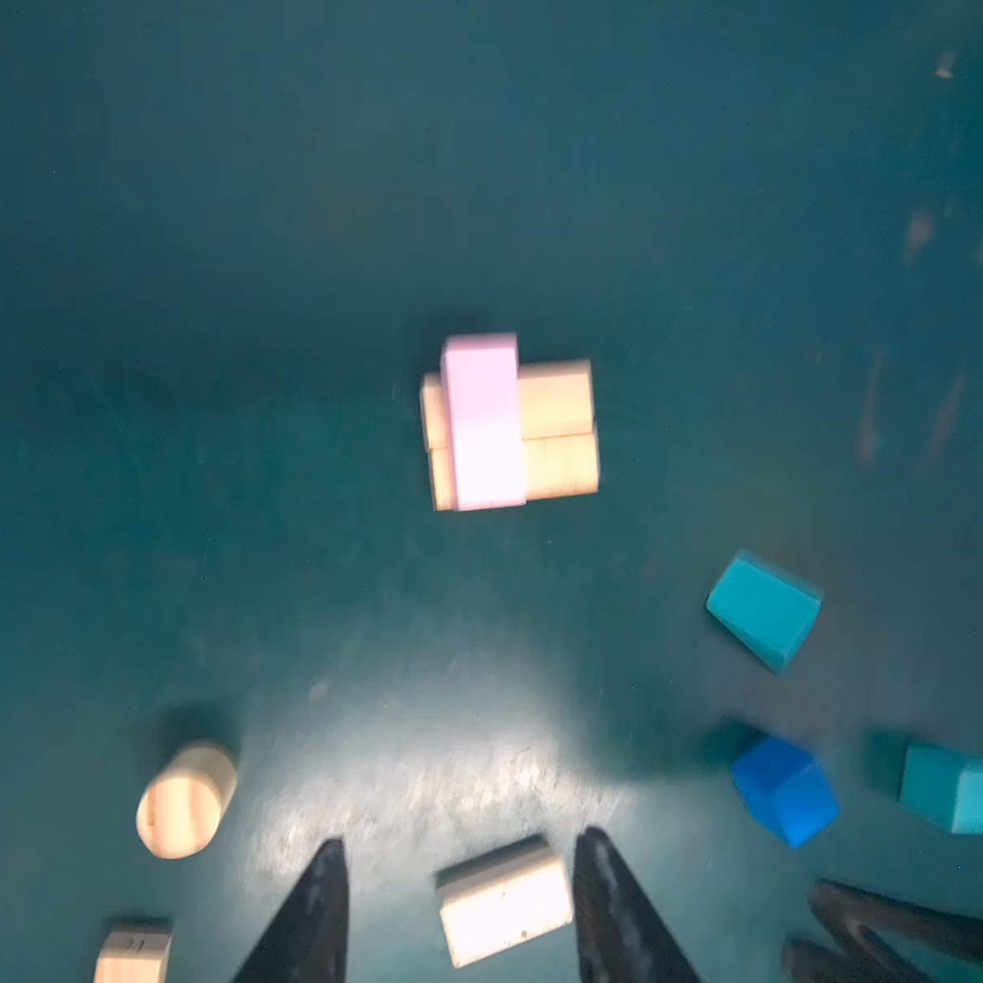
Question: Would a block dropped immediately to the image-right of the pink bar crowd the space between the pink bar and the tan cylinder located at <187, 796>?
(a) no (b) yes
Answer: (a)

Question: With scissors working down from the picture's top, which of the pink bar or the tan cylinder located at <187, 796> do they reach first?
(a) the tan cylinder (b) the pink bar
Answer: (b)

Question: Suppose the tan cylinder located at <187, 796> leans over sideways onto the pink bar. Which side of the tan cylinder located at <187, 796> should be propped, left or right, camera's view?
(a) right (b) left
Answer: (a)

